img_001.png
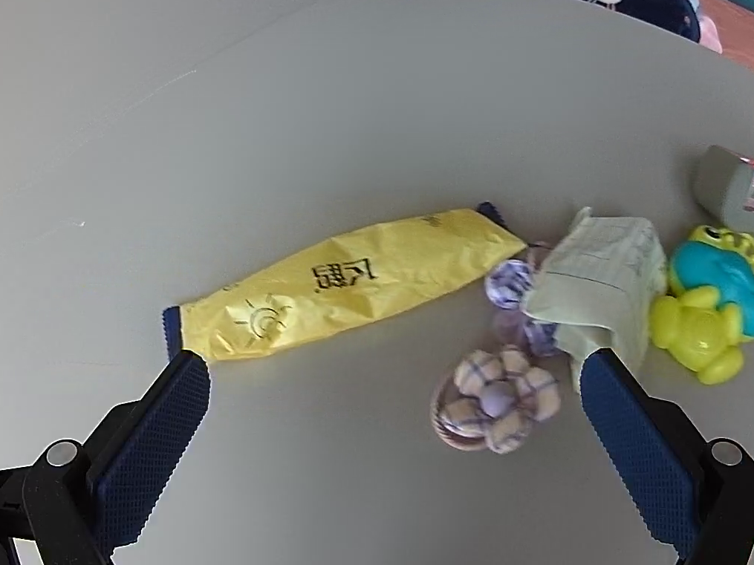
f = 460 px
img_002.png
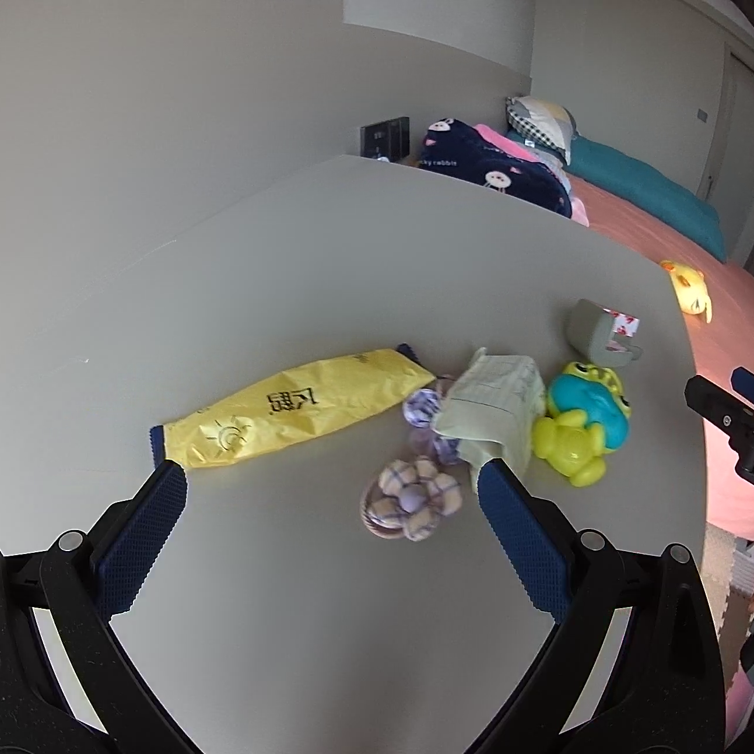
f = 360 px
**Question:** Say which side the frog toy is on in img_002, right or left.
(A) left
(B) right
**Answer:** (B)

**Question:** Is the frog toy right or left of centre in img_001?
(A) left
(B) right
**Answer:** (B)

